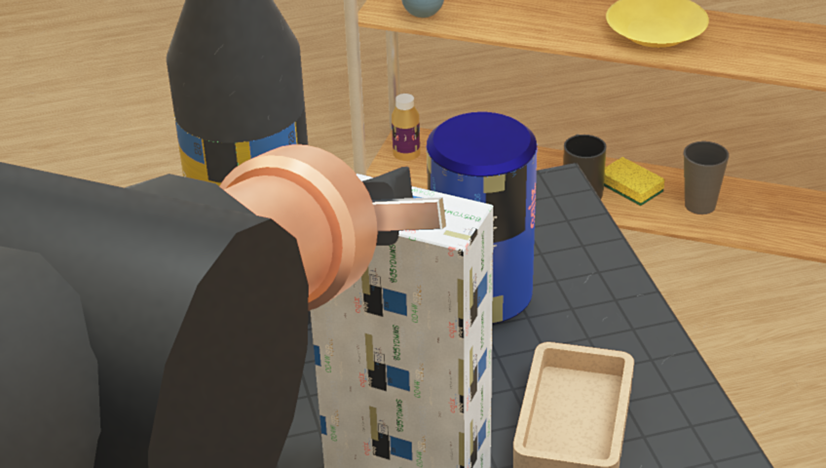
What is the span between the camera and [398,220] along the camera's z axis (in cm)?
57.8

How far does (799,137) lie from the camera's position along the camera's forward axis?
2.48 meters

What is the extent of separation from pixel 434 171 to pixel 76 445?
50.4cm

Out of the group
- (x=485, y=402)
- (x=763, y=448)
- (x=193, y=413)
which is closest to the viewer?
(x=193, y=413)

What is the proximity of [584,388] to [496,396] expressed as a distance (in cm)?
5.3

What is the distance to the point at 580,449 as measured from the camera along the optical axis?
822 millimetres

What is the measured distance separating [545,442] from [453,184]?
15.8cm

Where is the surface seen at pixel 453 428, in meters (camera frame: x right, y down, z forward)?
(0.021, 0.099, 0.740)

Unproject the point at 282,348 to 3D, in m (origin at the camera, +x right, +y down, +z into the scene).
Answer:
(-0.041, 0.036, 0.456)

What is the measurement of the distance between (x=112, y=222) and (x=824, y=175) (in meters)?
2.13

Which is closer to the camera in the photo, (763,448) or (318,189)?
(318,189)

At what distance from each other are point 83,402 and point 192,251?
0.05 metres

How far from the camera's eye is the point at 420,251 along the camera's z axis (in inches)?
26.69

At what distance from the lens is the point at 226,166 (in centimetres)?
82.5

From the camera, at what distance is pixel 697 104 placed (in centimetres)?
257.5

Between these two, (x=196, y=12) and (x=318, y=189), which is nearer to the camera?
(x=318, y=189)

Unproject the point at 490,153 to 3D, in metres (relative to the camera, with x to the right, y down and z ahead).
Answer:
(0.045, -0.047, 0.850)

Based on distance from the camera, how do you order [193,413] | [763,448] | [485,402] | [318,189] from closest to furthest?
1. [193,413]
2. [318,189]
3. [485,402]
4. [763,448]

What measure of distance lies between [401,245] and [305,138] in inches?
7.49

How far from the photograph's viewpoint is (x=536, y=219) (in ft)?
3.28

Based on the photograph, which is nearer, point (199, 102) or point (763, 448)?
point (199, 102)

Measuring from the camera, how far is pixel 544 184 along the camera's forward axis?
1.03 m

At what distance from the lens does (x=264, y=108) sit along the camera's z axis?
31.79 inches
